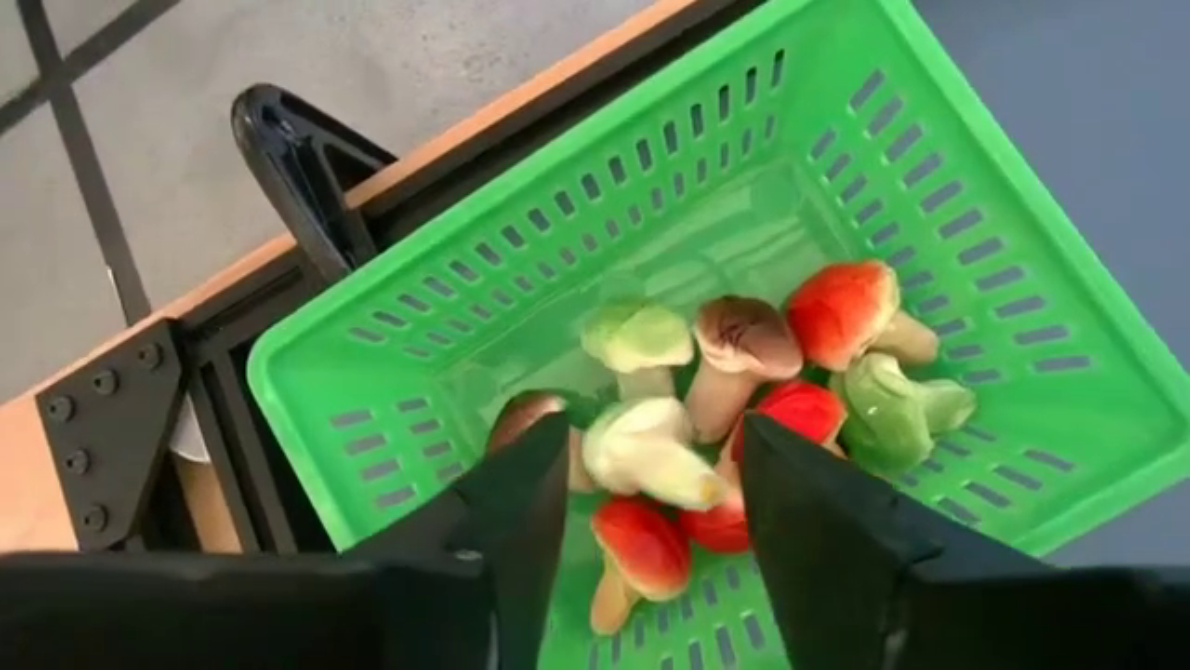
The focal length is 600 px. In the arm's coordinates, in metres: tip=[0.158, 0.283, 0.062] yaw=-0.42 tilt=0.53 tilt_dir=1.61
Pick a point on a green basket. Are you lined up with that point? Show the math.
Green basket: at (807, 149)
Where the gripper would land: (680, 439)
Gap right in the picture ≈ 0.033 m
Gap up in the picture ≈ 0.076 m
Picture right, in the arm's axes = (cos(yaw), sin(yaw)) = (cos(-0.42), sin(-0.42)) = (0.913, -0.408)
Picture up, in the arm's axes = (-sin(yaw), cos(yaw)) = (0.408, 0.913)
Move = gap right × picture right + gap up × picture up = 0.033 × (0.913, -0.408) + 0.076 × (0.408, 0.913) = (0.061, 0.056) m
Goal = tip + move = (0.158, 0.283) + (0.061, 0.056) = (0.219, 0.339) m
Distance to move = √(0.061² + 0.056²) = 0.083 m
Lined up (within 0.02 m)? 0.083 ≥ 0.02, so no
